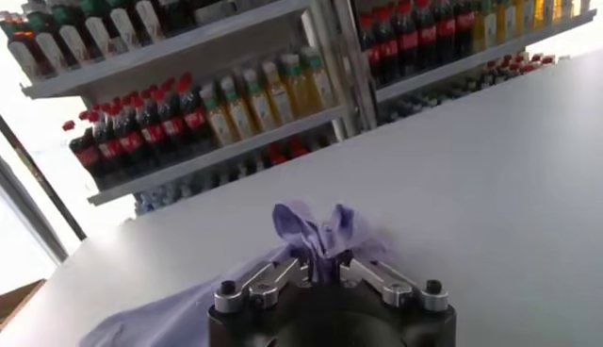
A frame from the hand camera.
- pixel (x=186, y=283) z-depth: 32.9 centimeters
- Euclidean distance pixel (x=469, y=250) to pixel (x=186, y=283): 27.8 centimeters
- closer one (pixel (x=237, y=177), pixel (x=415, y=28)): Pixel (x=415, y=28)
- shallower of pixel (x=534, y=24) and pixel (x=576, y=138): Pixel (x=576, y=138)
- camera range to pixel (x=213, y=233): 40.5 centimeters
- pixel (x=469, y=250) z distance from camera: 25.4 centimeters
